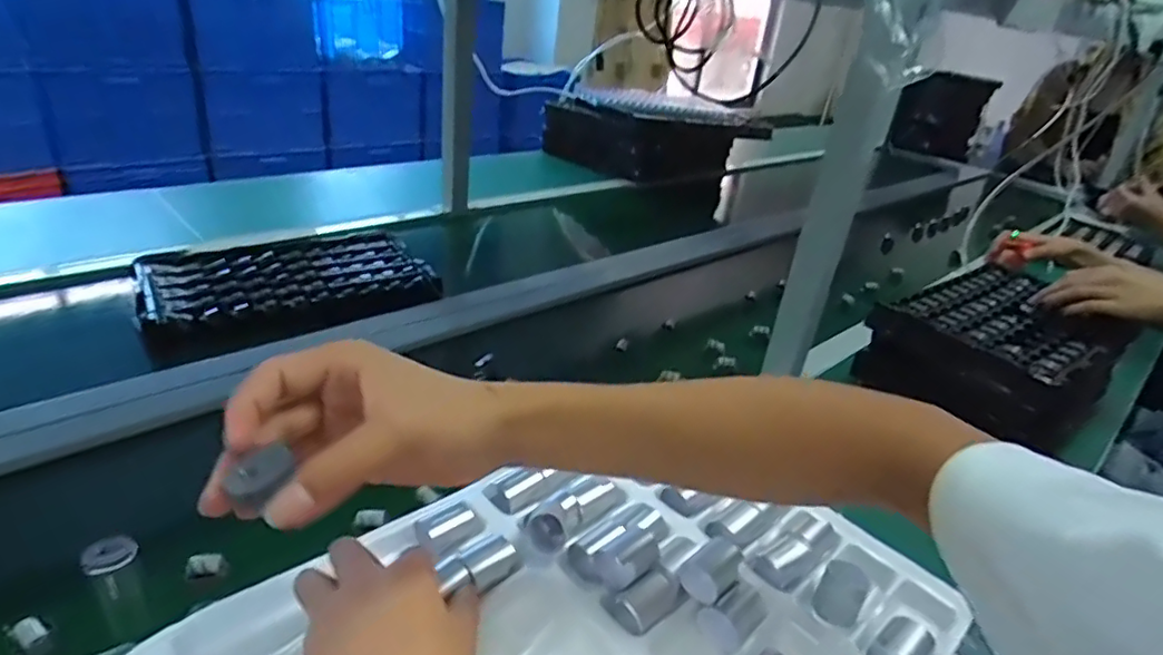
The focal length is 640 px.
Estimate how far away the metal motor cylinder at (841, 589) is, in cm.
45.0
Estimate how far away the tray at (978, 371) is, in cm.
79.9
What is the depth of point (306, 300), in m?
0.875
